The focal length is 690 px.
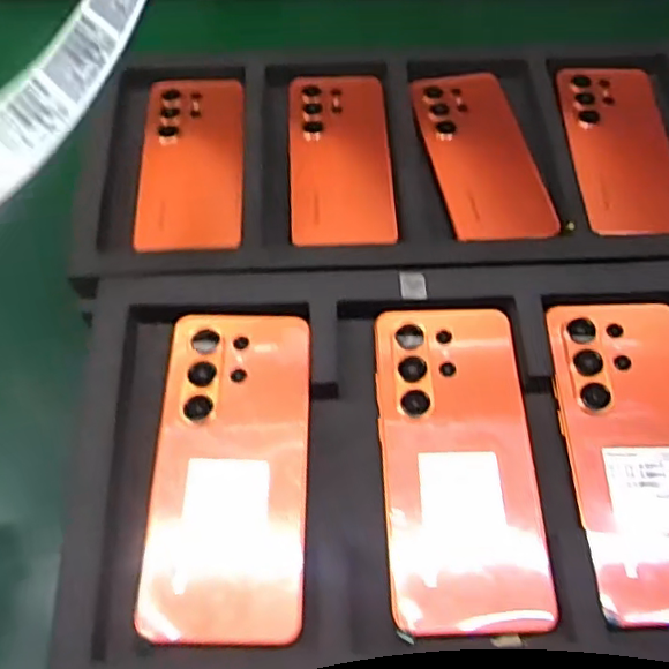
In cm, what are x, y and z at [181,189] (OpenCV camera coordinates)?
(-11.5, -10.9, 52.1)

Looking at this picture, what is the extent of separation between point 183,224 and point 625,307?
0.305 m

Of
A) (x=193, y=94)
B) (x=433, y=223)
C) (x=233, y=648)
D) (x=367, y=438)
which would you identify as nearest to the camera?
(x=233, y=648)

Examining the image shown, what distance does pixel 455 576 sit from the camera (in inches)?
13.18

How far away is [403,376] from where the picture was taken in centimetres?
38.2

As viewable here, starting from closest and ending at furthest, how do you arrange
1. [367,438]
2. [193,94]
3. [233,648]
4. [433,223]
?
1. [233,648]
2. [367,438]
3. [433,223]
4. [193,94]

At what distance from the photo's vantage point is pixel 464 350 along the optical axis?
1.278 feet

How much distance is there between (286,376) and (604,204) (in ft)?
0.967

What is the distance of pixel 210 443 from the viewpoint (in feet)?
1.197

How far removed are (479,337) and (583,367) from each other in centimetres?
5.9

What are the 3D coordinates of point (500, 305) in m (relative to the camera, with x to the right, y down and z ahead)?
(0.094, -0.017, 0.392)

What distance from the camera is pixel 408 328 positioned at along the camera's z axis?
392 millimetres

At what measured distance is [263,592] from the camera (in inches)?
13.06

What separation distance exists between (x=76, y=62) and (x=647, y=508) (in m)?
0.351

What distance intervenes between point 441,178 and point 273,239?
0.137m

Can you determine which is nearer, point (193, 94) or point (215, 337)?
point (215, 337)

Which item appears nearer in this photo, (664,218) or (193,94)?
(664,218)

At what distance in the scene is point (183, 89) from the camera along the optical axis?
0.570 m

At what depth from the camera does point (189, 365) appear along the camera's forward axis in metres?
0.382

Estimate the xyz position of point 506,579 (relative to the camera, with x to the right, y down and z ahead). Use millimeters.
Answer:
(83, 118, 333)

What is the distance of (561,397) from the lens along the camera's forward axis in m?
0.379

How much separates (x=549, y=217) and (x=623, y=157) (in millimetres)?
89
